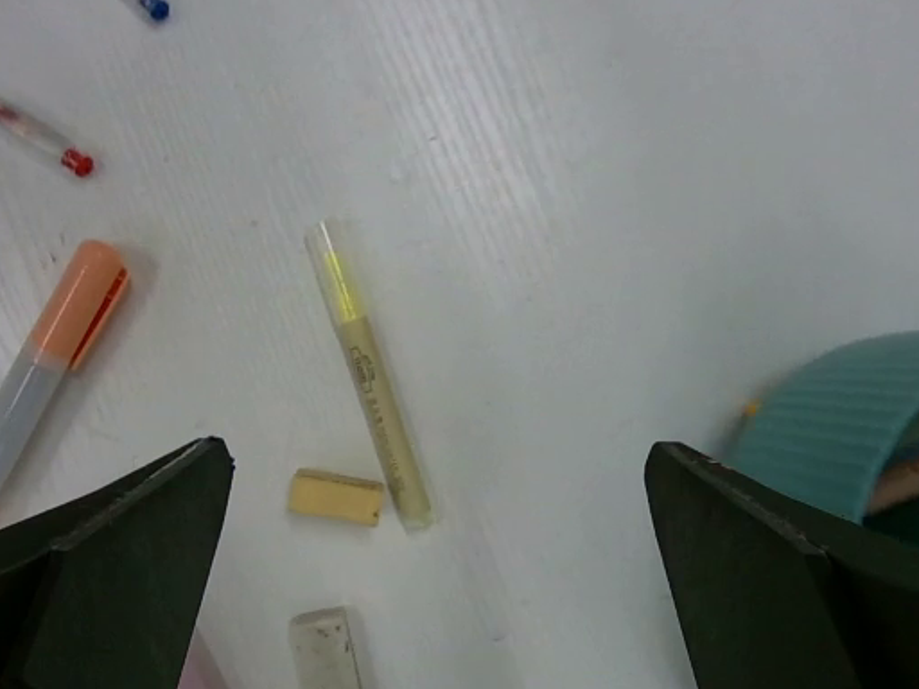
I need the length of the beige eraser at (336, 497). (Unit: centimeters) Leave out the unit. 3.2
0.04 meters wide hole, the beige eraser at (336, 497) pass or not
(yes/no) yes
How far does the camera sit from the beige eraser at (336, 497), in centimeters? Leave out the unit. 24.3
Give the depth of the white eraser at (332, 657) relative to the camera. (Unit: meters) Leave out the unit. 0.257
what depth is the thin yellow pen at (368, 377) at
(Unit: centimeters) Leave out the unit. 26.4
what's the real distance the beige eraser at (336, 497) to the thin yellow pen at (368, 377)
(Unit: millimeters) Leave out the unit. 46
